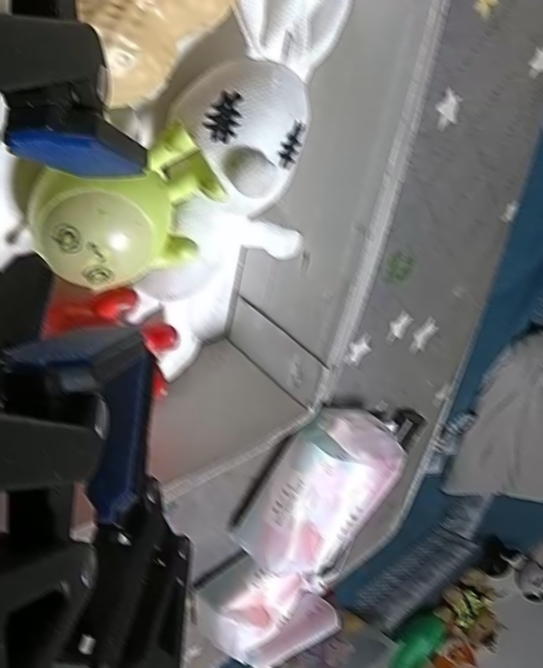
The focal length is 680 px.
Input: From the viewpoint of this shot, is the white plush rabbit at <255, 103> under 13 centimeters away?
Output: No.
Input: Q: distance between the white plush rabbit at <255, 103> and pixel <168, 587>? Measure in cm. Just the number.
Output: 16.7
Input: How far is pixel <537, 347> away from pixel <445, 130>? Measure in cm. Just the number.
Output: 165.9
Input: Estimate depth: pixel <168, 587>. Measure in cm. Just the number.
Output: 21.0
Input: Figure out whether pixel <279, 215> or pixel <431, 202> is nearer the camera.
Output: pixel <279, 215>
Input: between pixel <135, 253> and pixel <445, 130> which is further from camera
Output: pixel <445, 130>
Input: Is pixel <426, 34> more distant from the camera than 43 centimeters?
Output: No.
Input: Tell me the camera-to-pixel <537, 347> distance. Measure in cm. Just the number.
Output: 191.1
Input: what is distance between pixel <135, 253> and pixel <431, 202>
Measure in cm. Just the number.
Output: 27.8
